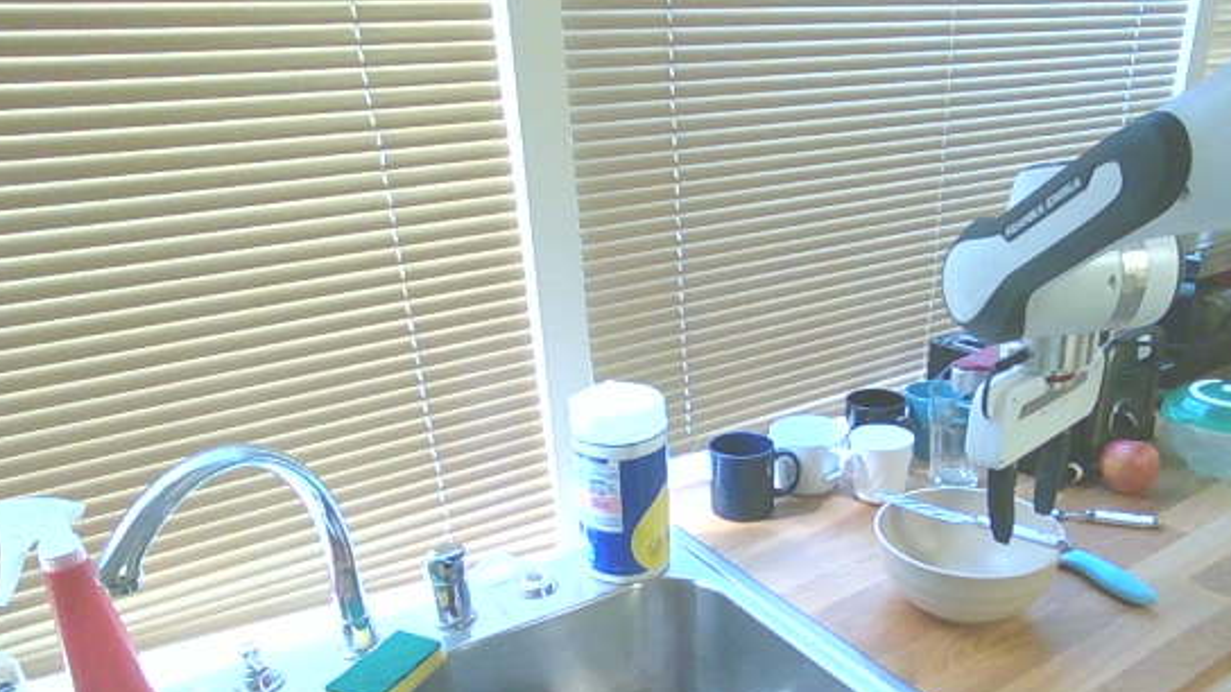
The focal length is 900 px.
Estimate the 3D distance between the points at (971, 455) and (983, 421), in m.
0.034
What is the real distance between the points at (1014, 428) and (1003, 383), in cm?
4.3
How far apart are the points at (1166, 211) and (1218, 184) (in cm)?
3.0
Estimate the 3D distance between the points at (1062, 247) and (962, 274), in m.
0.105
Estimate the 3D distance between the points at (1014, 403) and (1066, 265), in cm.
20.6
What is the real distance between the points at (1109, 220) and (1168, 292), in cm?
17.4
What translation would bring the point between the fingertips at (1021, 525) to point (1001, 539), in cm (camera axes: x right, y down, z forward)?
-3.3, 1.1, -3.2
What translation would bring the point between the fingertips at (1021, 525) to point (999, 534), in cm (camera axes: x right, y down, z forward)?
-3.5, 0.6, -3.3
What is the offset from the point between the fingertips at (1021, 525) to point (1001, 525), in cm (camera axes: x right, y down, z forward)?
-3.6, -0.3, -4.0
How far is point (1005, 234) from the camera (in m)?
0.645
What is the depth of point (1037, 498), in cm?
92.8
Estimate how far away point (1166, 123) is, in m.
0.517
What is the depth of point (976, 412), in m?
0.796
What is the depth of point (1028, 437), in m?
0.822
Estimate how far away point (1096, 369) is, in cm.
88.2
